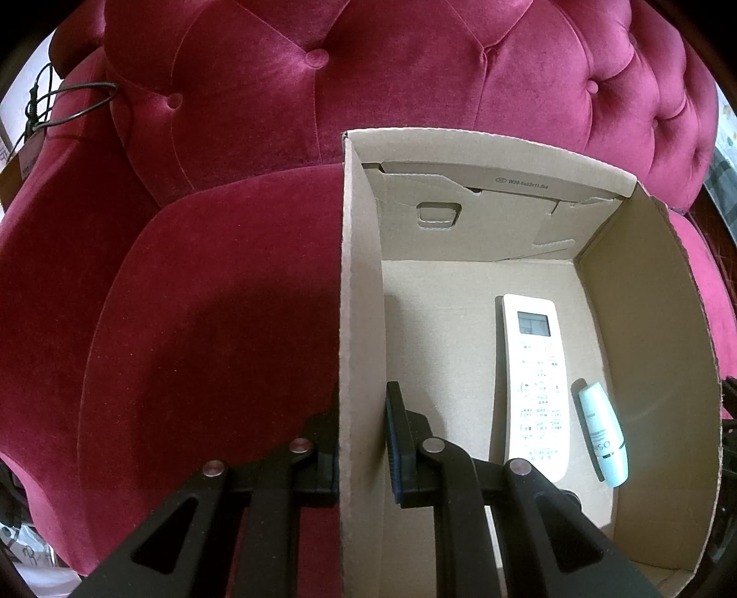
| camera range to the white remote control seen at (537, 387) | 0.155 metres |
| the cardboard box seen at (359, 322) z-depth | 0.094 metres |
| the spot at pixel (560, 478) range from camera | 0.126 metres |
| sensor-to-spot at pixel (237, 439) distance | 0.173 metres |
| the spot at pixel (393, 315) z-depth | 0.206 metres |
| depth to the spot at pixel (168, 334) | 0.215 metres |
